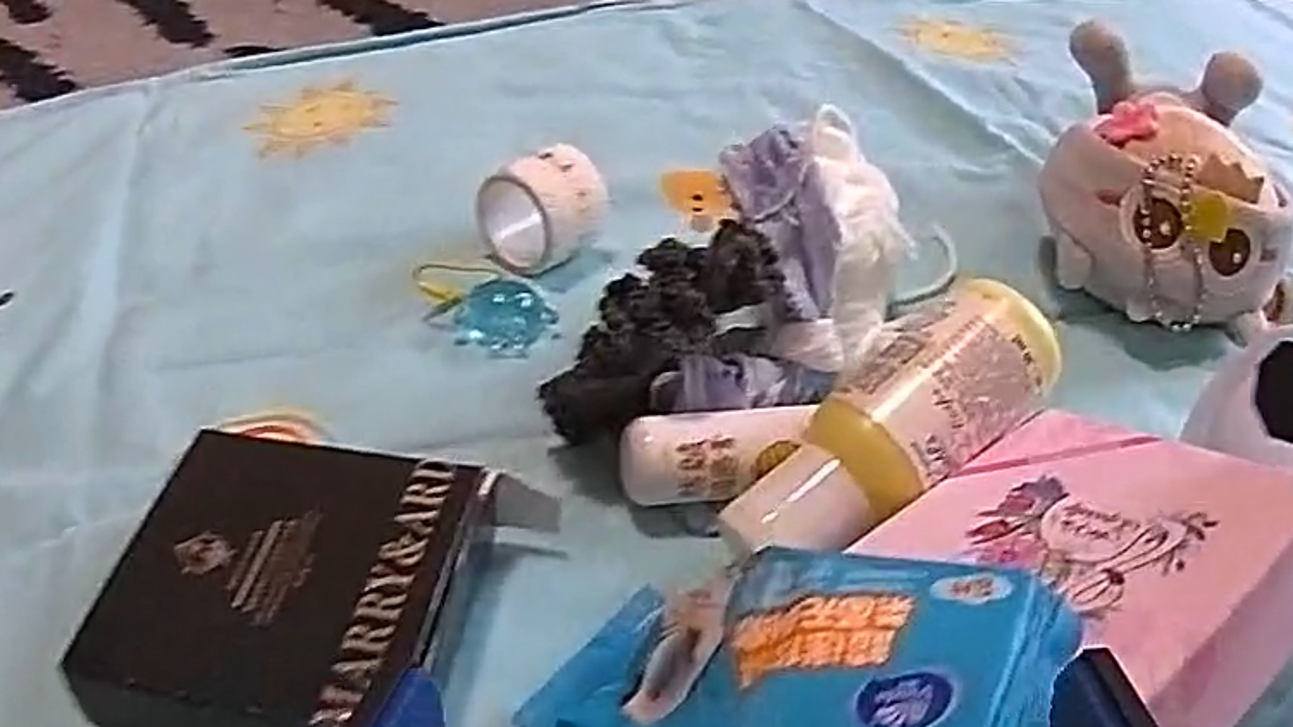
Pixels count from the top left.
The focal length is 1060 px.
- After turning the image a quarter turn clockwise, would the white cup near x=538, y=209 sit below or above the blue wet-wipe pack?
- Above
- In a Cartesian frame with y pointing up over the image, would subtracting the y of the white cup from the y of the small white bottle near x=670, y=459 give a positive or negative number?
- Negative
- Suppose the gripper picks items starting from the bottom of the frame and working up. Which of the small white bottle near x=670, y=459 or the white cup does it pick second?
- The white cup
- If a visual-servo error is the blue wet-wipe pack's pixel position minus the white cup's, does the x part of that error point right or left?
- Right
